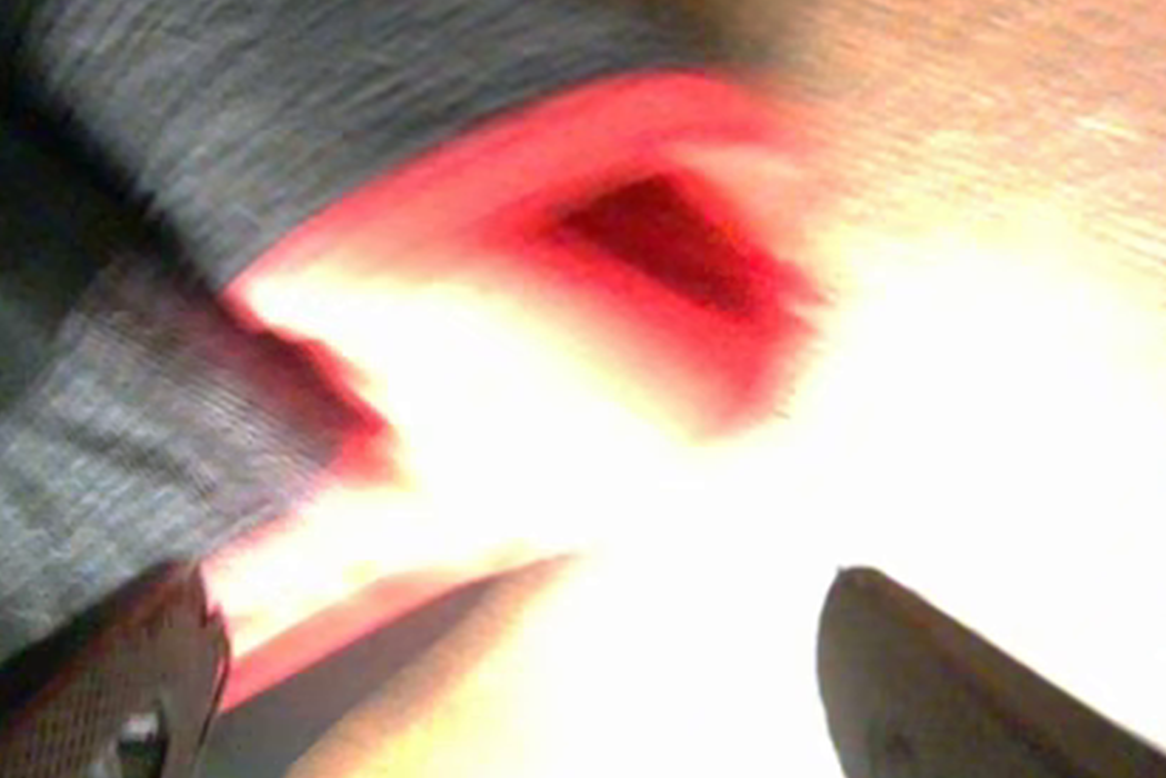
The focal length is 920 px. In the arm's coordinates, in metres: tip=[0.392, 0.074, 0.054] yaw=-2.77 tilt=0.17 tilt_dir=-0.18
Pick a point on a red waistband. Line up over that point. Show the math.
Red waistband: pixel (672, 258)
Spot straight below the gripper: (552, 436)
Gap right in the image ≈ 0.015 m
Gap up in the image ≈ 0.024 m
Image right, in the arm's axes = (cos(yaw), sin(yaw)) = (cos(-2.77), sin(-2.77)) = (-0.932, -0.363)
Image up, in the arm's axes = (-sin(yaw), cos(yaw)) = (0.363, -0.932)
Move = gap right * image right + gap up * image up = 0.015 * (-0.932, -0.363) + 0.024 * (0.363, -0.932) = (-0.005, -0.028) m
New position = tip + move = (0.392, 0.074) + (-0.005, -0.028) = (0.387, 0.046) m
Length of the move = sqrt((-0.005)^2 + (-0.028)^2) = 0.028 m
Lined up already (within 0.02 m)? 0.028 >= 0.02, so no
